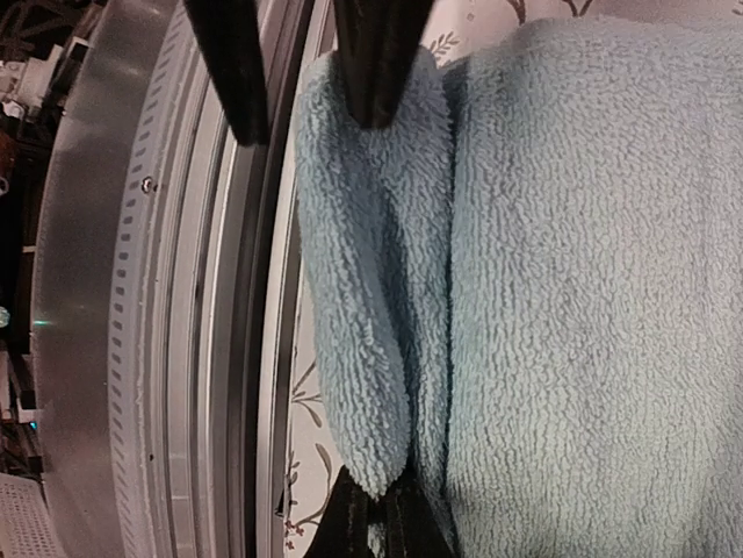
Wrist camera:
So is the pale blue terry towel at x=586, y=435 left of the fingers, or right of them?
right
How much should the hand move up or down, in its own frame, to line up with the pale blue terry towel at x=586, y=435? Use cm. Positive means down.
-3.2
